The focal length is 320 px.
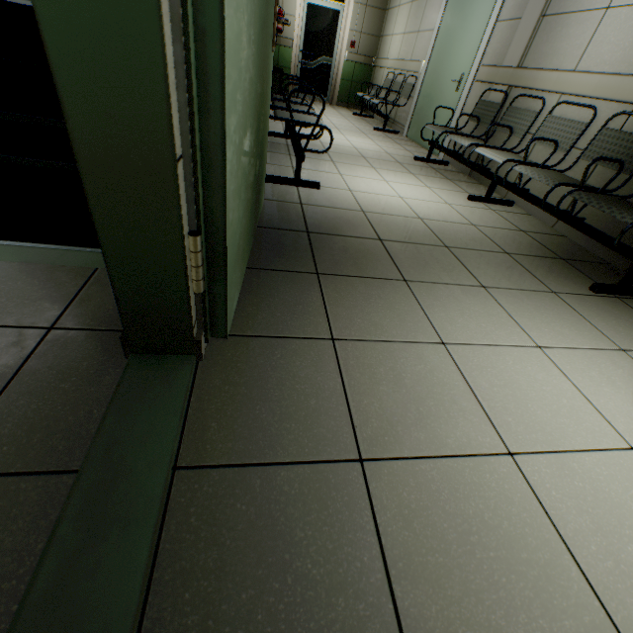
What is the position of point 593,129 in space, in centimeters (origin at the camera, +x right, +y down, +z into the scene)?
(241, -163, 275)

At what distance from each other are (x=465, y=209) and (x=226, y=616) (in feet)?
11.0

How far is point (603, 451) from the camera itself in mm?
1077

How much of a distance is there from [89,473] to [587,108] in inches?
167

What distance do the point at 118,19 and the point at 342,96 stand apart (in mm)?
9951

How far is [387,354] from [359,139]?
194 inches

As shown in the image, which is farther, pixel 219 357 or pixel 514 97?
pixel 514 97

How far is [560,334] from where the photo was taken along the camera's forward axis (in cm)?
160

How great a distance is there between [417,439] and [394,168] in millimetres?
3734

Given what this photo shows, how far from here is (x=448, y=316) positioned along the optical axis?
156 cm

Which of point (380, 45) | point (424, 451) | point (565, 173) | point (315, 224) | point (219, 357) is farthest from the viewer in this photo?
point (380, 45)

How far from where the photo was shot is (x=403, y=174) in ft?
12.3

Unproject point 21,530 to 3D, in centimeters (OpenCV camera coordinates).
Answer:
(-62, 45, 66)

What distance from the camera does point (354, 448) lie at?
93 cm

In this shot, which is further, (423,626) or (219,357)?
(219,357)

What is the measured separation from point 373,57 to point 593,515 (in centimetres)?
1037

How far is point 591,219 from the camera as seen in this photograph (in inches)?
107

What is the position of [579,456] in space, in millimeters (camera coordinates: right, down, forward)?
(866, 462, 1044)

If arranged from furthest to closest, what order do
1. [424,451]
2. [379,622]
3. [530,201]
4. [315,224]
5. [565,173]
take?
[565,173] > [530,201] > [315,224] > [424,451] > [379,622]

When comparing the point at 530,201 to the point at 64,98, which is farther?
the point at 530,201

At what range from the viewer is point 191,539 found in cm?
70

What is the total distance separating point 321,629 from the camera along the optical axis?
0.62 metres

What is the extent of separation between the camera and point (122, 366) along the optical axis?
1018mm
